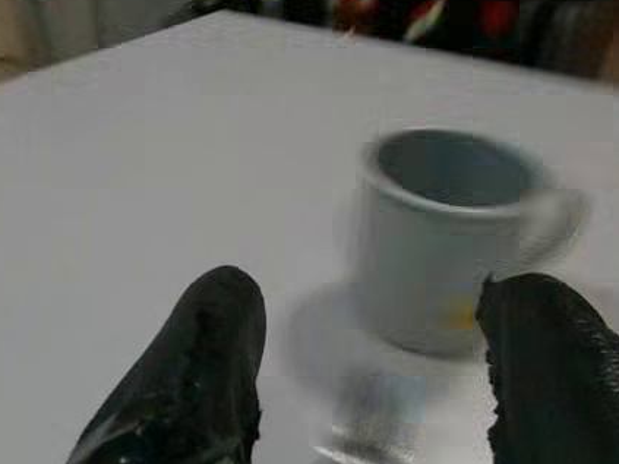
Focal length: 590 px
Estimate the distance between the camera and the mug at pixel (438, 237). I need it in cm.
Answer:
23.1
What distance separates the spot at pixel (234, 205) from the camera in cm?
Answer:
38.7
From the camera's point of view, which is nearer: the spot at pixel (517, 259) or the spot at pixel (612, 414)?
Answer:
spot at pixel (612, 414)
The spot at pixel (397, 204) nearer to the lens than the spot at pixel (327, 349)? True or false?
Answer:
true
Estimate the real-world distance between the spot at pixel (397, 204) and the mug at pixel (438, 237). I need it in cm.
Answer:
2.1
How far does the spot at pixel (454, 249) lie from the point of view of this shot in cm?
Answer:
23.1
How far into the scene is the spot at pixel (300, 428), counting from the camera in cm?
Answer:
24.3
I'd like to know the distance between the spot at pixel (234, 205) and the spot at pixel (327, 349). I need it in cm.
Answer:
14.1
